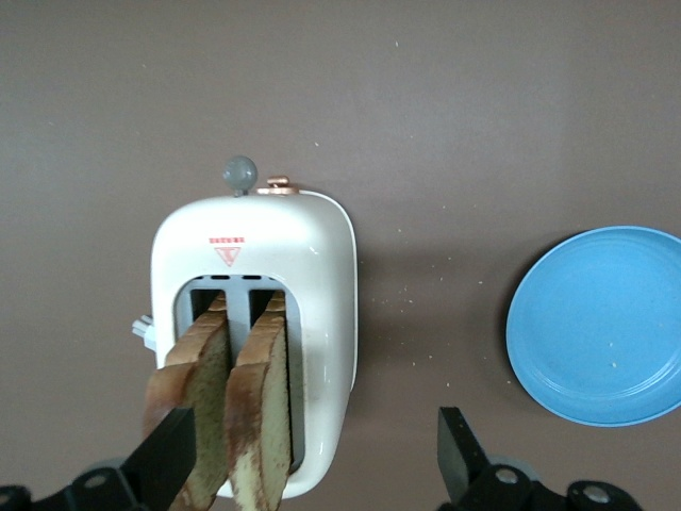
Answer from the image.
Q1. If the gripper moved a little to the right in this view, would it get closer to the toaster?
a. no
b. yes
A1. a.

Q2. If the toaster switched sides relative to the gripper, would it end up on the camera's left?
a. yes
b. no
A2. b.

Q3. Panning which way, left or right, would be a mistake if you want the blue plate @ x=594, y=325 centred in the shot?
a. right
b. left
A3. b.

